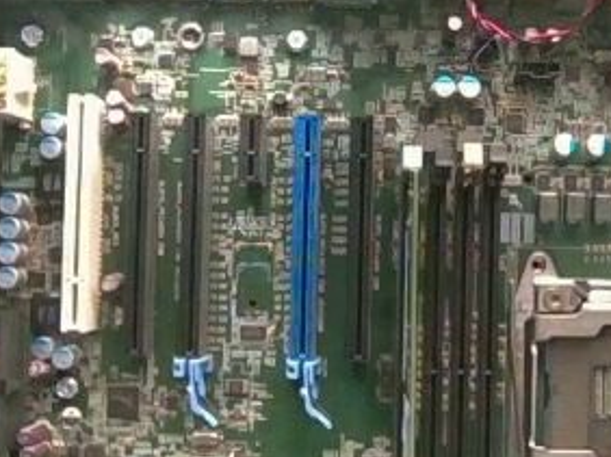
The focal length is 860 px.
Looking through the camera, the spot at pixel (185, 317) is about 318 millimetres away.
The z-distance from the camera to the open CPU socket at (603, 384) is 310 millimetres.
The distance from the camera to the spot at pixel (451, 159) is 300 millimetres.
The open CPU socket at (603, 384) lies at a distance from the spot at pixel (451, 159) of about 103 millimetres.
The spot at pixel (536, 232) lies at roughly 316 millimetres from the camera.
